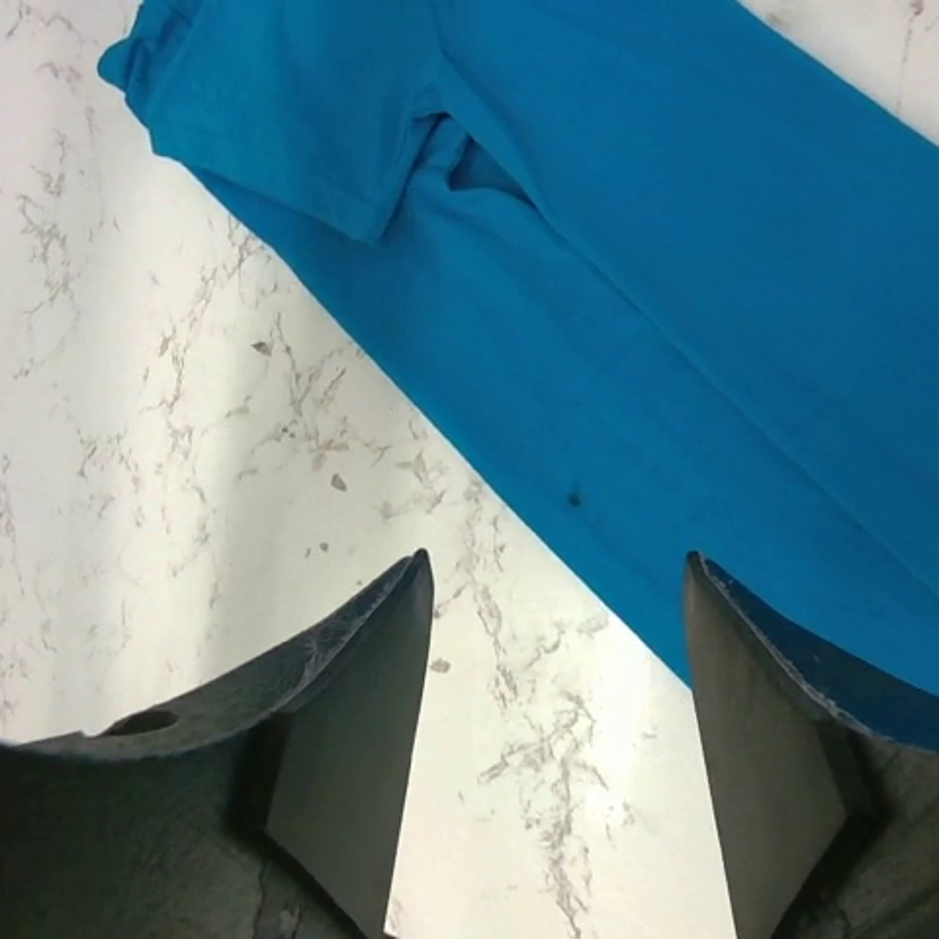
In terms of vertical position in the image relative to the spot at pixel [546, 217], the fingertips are further down.
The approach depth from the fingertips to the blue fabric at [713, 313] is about 17 cm.
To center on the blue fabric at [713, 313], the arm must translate right.
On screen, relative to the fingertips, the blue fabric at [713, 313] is higher.
